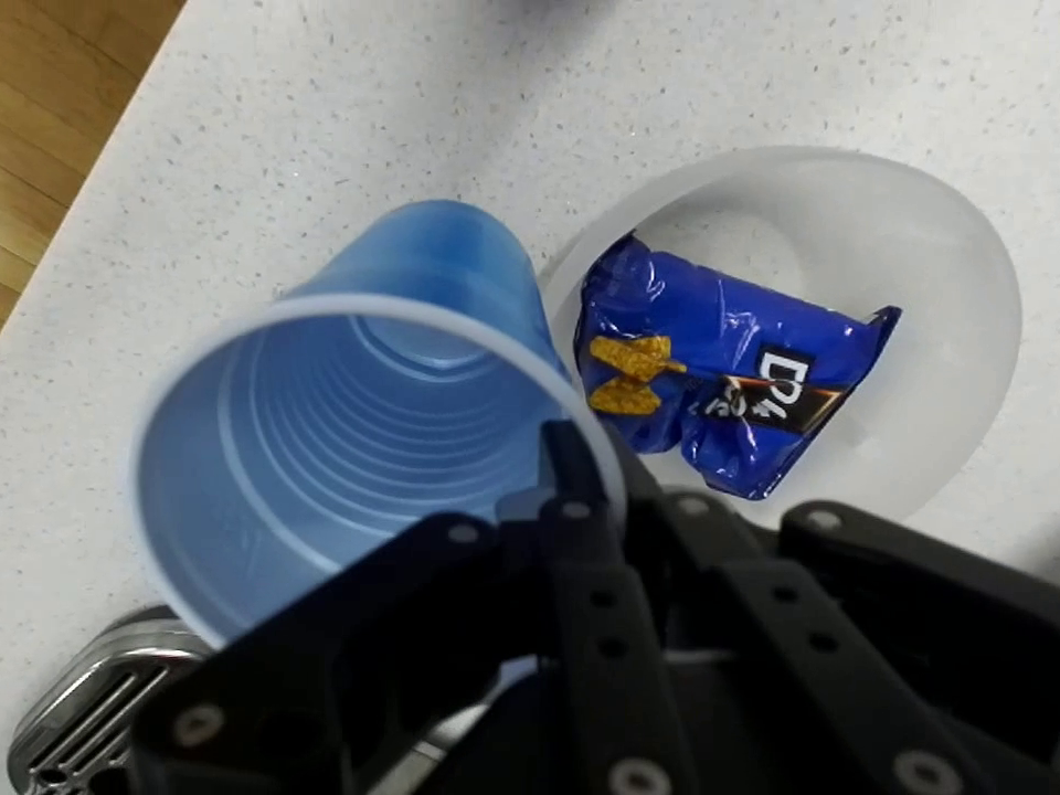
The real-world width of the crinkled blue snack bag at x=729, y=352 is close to 4.8in.
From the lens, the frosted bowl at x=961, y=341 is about 15.6in away.
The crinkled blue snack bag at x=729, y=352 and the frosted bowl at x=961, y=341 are 5.2in apart.
